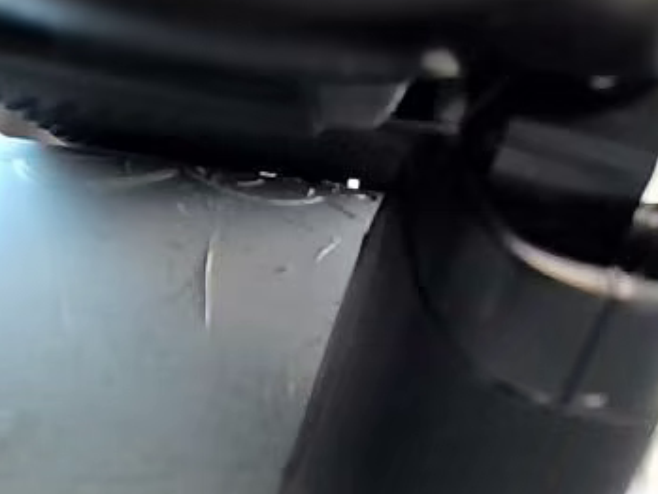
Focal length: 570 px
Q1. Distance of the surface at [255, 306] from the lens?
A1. approximately 9.2 cm

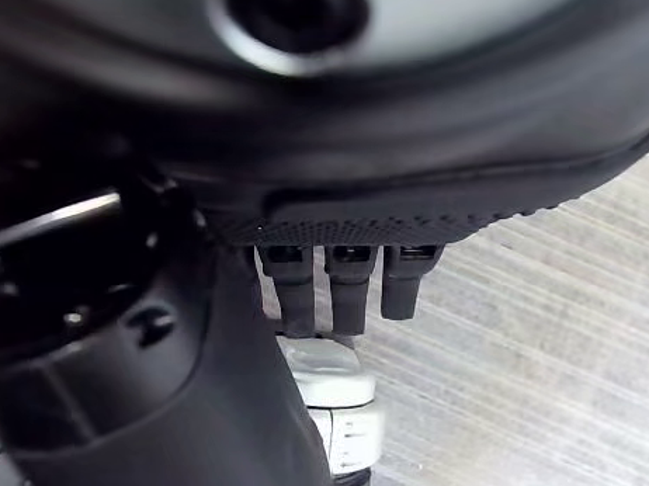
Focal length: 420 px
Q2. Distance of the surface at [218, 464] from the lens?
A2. approximately 6.7 cm

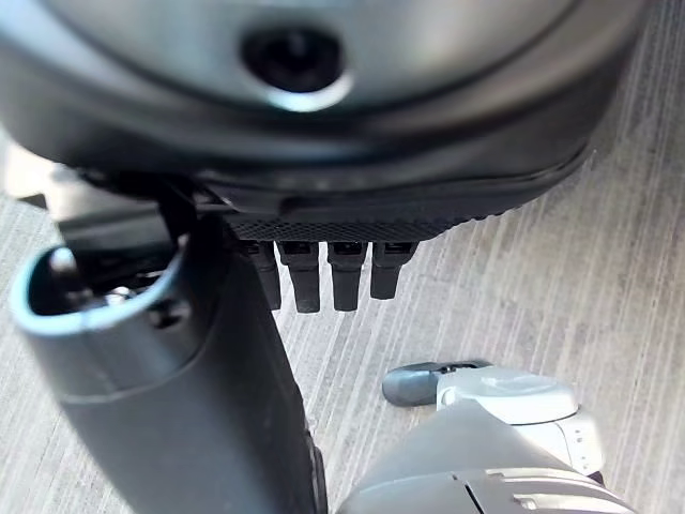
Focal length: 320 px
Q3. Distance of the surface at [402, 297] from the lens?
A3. approximately 60.5 cm

